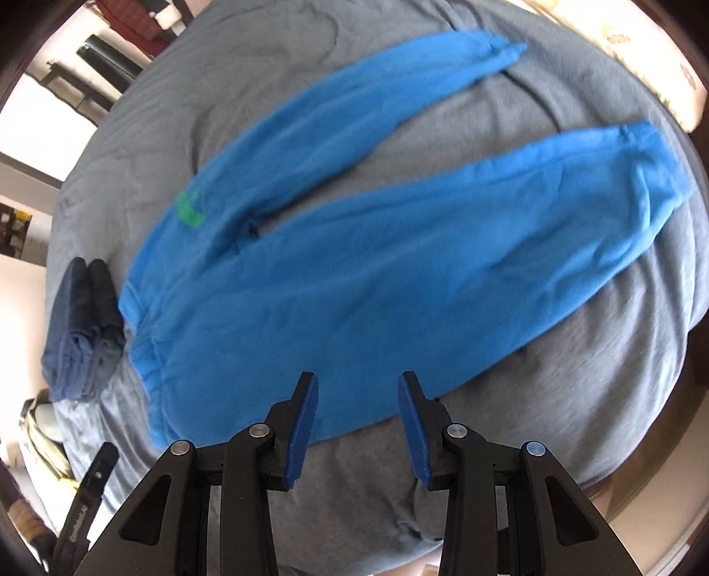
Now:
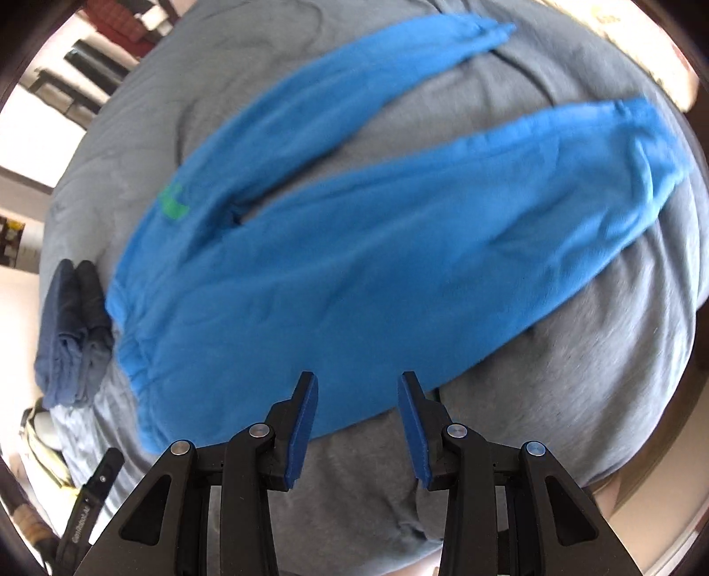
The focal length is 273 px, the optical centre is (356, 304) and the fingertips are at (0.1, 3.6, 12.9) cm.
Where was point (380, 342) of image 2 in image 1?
[387, 354]
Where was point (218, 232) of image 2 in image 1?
[236, 244]
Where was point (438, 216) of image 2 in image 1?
[445, 240]
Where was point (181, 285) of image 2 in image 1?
[198, 292]
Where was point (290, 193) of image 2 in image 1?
[307, 210]
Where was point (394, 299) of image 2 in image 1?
[401, 316]
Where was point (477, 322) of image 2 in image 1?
[477, 339]
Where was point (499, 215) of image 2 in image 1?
[502, 240]
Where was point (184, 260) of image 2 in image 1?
[201, 268]
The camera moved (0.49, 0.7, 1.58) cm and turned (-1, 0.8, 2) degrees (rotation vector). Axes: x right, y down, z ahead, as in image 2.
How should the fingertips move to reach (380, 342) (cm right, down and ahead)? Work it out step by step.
Match in image 1: (387, 354)
Lens distortion: small
Corrected for the turn = (387, 354) rotated by (1, -0.8, -2) degrees = (385, 348)
Parallax in y = 348 - 342 = 6 px, too small to triangulate
Depth ≈ 16.4 cm
Right of the camera = (x - centre x) · depth / focal length = (380 - 356) · 16.4 / 273 = 1.4 cm
Down from the camera = (y - centre y) · depth / focal length = (342 - 304) · 16.4 / 273 = 2.3 cm
Offset = (right, down, depth) - fingertips = (1.4, 2.3, 16.4) - (0.1, 3.6, 12.9) = (1.3, -1.3, 3.5) cm
Between the fingers? no
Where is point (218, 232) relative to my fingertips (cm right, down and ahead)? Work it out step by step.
Match in image 1: (236, 244)
Lens distortion: too large to triangulate
Depth ≈ 21.2 cm
Right of the camera ≈ -12.1 cm
Down from the camera ≈ -6.3 cm
Offset = (right, down, depth) - fingertips = (-12.1, -6.3, 21.2) - (0.1, 3.6, 12.9) = (-12.2, -9.9, 8.3) cm
Between the fingers? no
